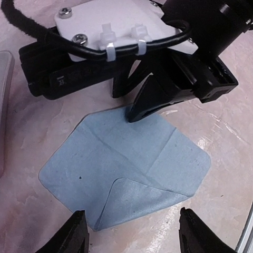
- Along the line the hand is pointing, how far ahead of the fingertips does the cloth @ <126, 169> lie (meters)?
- Looks like 0.081 meters.
